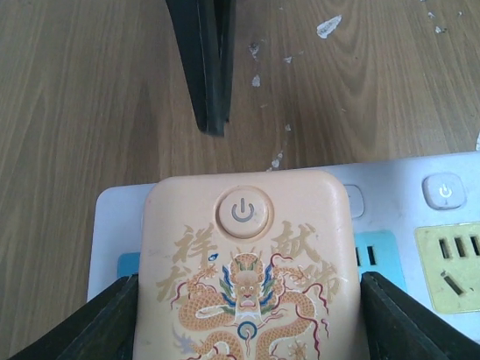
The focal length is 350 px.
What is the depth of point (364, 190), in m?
0.150
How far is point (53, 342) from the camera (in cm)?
6.0
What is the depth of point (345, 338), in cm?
7.8
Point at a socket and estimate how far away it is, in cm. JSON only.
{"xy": [469, 275], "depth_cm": 13.3}
